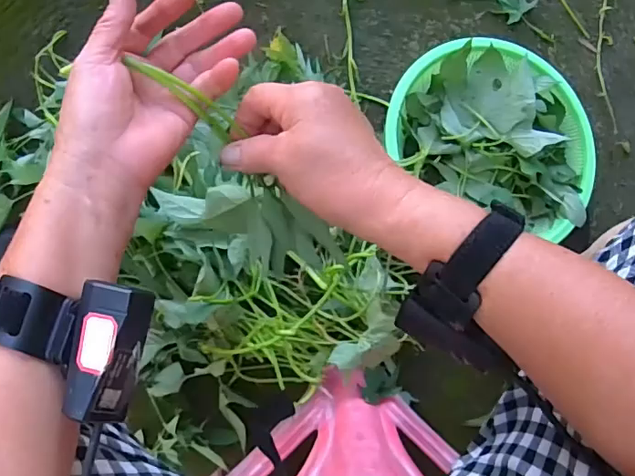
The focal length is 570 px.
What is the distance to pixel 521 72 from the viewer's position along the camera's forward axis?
69.8 centimetres

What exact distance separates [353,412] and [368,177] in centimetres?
36.9

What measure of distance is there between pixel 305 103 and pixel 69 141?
0.425 ft

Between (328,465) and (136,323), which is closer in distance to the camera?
(136,323)

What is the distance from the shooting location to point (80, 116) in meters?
0.284

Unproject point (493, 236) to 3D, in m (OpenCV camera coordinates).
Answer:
(0.093, -0.004, 0.287)

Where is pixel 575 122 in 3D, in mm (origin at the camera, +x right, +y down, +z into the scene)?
(353, -172, 708)

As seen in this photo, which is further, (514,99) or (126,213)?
(514,99)

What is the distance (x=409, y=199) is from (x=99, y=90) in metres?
0.178

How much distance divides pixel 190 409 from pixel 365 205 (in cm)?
55.9

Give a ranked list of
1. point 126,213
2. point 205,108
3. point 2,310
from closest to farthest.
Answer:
point 2,310 < point 126,213 < point 205,108

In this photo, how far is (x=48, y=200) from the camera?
0.273 meters

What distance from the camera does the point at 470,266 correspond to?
28.7cm

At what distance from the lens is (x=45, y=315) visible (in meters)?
0.256

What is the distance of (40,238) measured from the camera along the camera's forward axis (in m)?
0.266

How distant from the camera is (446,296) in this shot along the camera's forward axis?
299 millimetres

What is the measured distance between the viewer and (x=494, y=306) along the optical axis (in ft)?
0.936

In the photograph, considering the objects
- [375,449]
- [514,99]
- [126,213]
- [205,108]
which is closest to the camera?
[126,213]

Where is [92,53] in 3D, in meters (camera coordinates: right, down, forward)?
(-0.124, -0.113, 0.299)

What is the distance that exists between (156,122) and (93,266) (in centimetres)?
9.7

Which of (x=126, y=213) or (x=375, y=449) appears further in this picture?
(x=375, y=449)

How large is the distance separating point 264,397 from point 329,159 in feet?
1.803

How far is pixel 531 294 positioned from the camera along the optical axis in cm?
27.2
